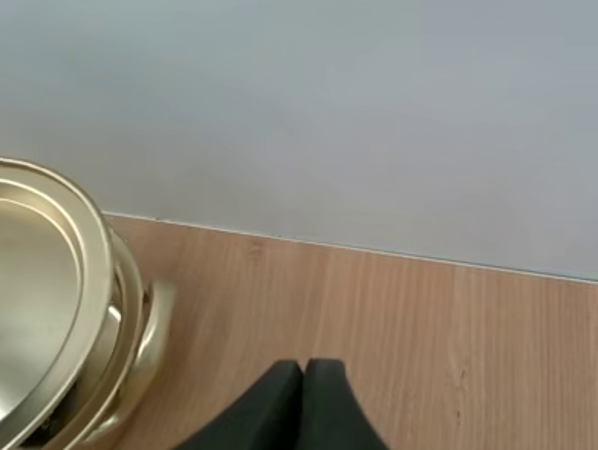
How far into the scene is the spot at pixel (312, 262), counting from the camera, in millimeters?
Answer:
386 mm
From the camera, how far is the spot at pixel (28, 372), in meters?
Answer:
0.283 m
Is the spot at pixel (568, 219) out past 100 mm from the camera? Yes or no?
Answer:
Yes
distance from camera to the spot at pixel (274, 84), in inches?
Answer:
11.4 in
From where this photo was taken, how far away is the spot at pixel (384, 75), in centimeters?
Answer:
26.5 cm
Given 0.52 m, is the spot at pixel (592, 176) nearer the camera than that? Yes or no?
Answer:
Yes
